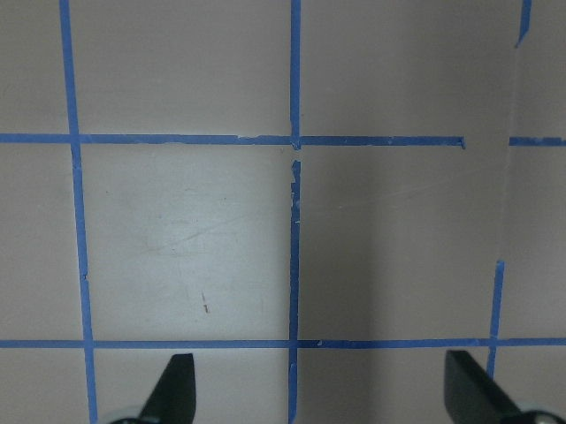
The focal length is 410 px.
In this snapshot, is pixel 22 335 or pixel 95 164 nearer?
pixel 95 164

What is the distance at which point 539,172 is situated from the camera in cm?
45.8

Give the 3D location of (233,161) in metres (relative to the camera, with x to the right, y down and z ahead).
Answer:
(-0.056, -0.058, 0.449)

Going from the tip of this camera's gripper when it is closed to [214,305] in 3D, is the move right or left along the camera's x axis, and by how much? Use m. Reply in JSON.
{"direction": "left", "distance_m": 0.095}

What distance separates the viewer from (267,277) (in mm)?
472

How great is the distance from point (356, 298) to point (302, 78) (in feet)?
0.837

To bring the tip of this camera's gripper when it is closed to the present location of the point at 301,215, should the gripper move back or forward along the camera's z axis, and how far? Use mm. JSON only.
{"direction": "forward", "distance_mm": 301}

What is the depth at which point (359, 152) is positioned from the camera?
450 millimetres

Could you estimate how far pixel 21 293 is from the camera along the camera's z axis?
1.535 ft

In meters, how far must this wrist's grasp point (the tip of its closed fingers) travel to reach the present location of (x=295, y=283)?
0.314

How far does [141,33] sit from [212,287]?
0.284 metres

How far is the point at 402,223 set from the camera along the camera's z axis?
0.465 m

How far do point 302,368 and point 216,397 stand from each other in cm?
11.0

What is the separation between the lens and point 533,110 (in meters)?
0.447

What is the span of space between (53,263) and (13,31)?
0.249m

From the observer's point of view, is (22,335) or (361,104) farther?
(22,335)

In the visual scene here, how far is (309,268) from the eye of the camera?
18.55 inches

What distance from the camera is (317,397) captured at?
49.8 cm

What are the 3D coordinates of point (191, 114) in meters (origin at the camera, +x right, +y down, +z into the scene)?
(-0.101, -0.107, 0.439)

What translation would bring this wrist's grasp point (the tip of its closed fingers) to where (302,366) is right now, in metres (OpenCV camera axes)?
(0.009, 0.125, 0.331)

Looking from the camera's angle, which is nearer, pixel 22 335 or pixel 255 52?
pixel 255 52

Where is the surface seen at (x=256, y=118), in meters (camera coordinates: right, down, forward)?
(-0.031, -0.102, 0.442)

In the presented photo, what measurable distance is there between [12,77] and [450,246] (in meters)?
0.511

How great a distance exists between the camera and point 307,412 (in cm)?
50.1

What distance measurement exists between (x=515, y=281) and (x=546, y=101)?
206 mm
